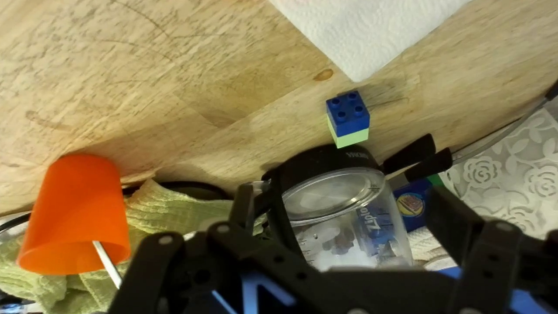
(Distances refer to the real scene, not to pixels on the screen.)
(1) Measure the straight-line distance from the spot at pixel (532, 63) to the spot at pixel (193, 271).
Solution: 15.9 inches
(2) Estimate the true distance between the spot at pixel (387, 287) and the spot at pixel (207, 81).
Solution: 8.0 inches
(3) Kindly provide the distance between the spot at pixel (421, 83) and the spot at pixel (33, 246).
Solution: 14.0 inches
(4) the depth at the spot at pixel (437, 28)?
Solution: 10.3 inches
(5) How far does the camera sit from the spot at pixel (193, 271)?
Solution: 4.4 inches
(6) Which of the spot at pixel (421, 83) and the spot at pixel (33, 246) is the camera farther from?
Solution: The spot at pixel (421, 83)
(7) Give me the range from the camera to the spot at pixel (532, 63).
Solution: 13.5 inches
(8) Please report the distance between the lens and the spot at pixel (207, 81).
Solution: 9.7 inches
